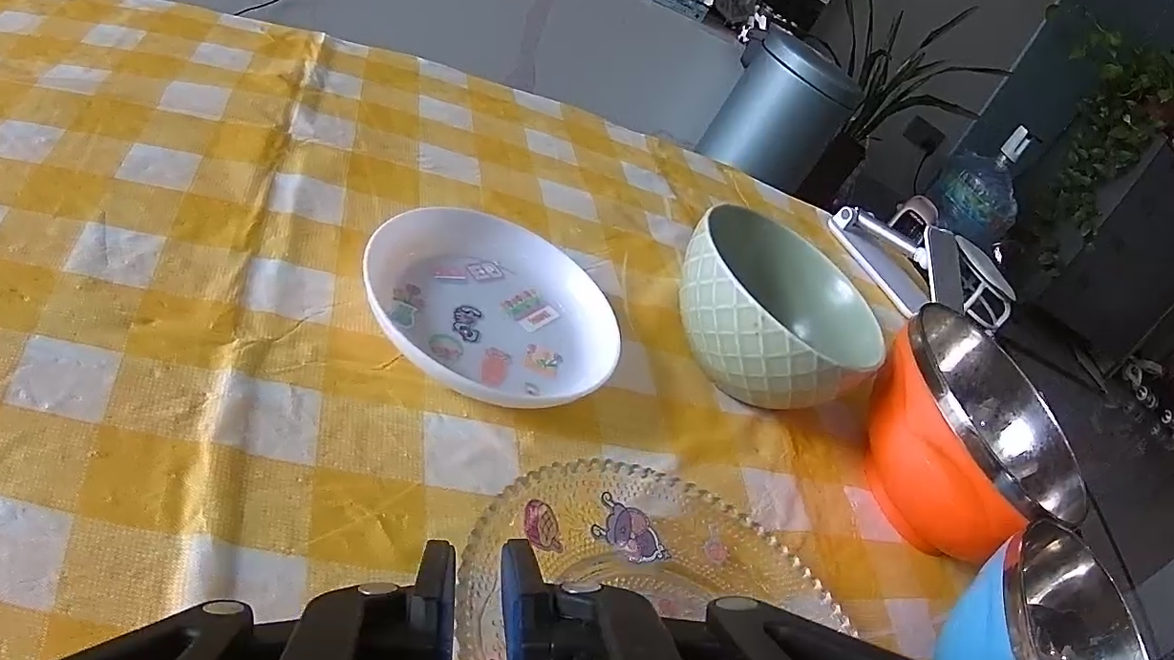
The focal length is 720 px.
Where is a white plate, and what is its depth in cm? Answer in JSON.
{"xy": [494, 306], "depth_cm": 25.5}
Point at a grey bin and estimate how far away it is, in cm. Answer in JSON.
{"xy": [780, 105], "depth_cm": 124.4}
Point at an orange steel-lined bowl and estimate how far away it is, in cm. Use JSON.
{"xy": [933, 458], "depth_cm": 23.1}
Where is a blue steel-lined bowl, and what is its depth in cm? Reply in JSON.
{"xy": [971, 630], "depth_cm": 17.7}
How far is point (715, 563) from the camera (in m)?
0.194
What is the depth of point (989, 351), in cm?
28.2
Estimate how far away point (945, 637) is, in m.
0.193
